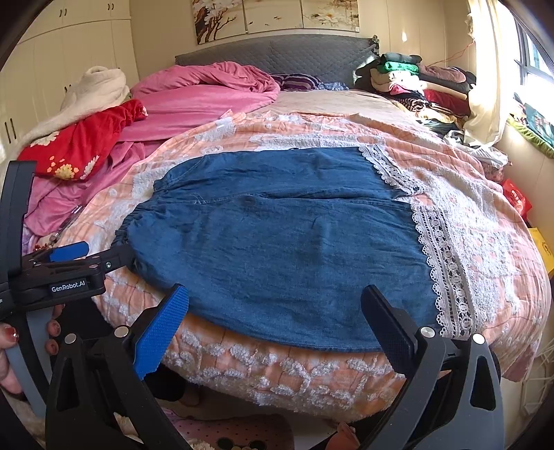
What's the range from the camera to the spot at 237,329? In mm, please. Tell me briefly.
The spot at 237,329 appears at a camera distance of 186 mm.
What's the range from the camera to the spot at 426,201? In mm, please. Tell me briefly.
The spot at 426,201 appears at a camera distance of 291 mm.
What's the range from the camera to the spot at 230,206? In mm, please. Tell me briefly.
The spot at 230,206 appears at a camera distance of 298 mm.
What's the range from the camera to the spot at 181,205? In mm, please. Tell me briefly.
The spot at 181,205 appears at a camera distance of 313 mm.
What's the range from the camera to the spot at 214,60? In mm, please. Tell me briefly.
The spot at 214,60 appears at a camera distance of 1690 mm.
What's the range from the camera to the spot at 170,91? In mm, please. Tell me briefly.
The spot at 170,91 appears at a camera distance of 613 mm.
